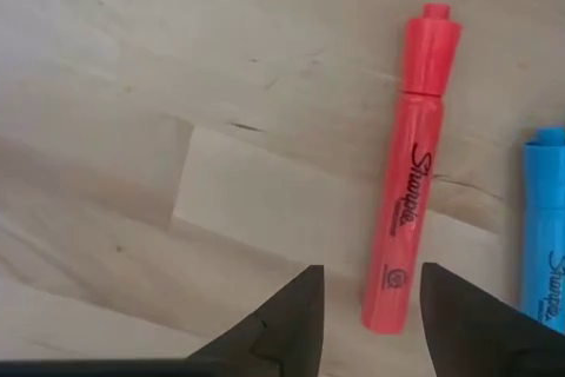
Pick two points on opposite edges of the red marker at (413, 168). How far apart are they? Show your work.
Actual size ≈ 1.5 cm
Edge pixels: (388, 164), (431, 172)
Size in pixels = √((431 − 388)² + (172 − 164)²) = 44 px
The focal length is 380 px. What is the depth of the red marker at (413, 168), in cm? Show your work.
Distance = focal length × actual size ÷ size in pixels = 380 × 1.5 ÷ 44 = 13.0 cm
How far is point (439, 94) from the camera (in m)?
0.130
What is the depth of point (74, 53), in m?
0.139
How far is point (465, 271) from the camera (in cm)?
16.5
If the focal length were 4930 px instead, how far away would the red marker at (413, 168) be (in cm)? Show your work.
Distance = focal length × actual size ÷ size in pixels = 4930 × 1.5 ÷ 44 = 168.1 cm
